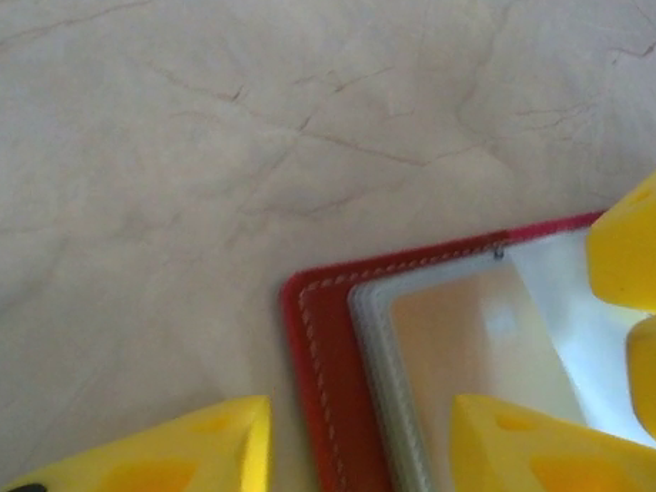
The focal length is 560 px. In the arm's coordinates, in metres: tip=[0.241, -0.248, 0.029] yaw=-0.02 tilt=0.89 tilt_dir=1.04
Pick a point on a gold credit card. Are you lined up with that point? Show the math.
Gold credit card: at (457, 334)
Going straight down, the gripper lands at: (332, 422)
Offset right in the image ≈ 0.027 m
Offset up in the image ≈ 0.017 m
Image right, in the arm's axes = (cos(yaw), sin(yaw)) = (cos(-0.02), sin(-0.02)) = (1.000, -0.020)
Image up, in the arm's axes = (-sin(yaw), cos(yaw)) = (0.020, 1.000)
Move = offset right × image right + offset up × image up = 0.027 × (1.000, -0.020) + 0.017 × (0.020, 1.000) = (0.027, 0.016) m
Goal = tip + move = (0.241, -0.248) + (0.027, 0.016) = (0.268, -0.232) m
Distance to move = √(0.027² + 0.016²) = 0.031 m
Lined up (within 0.02 m)? 0.031 ≥ 0.02, so no
